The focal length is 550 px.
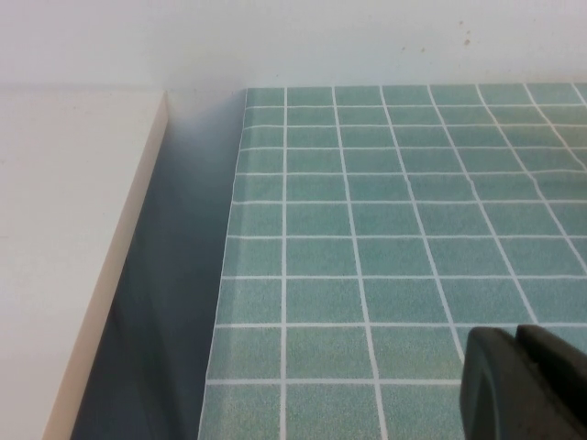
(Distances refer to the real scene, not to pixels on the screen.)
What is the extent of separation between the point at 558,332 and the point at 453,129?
0.271 m

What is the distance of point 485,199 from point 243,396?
269 millimetres

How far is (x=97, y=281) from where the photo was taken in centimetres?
38.8

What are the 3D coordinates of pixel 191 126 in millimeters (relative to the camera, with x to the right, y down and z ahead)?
(-120, -123, 670)

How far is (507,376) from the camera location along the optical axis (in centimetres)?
8.9

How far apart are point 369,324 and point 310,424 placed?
0.081 meters

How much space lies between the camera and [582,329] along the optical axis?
345 mm

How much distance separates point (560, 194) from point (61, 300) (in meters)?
0.396

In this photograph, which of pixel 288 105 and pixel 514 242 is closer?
pixel 514 242

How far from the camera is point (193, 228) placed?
0.761m

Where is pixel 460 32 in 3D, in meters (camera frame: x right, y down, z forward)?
(0.185, -0.212, 0.607)

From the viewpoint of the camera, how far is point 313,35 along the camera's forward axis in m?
0.605

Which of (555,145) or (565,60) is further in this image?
(565,60)

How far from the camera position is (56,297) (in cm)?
37.4

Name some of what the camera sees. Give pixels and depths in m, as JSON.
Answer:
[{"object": "pale ledge", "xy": [64, 238], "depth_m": 0.426}]

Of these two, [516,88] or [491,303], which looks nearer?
[491,303]

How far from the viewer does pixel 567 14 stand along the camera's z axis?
23.42 inches

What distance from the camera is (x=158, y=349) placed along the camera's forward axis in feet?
3.025
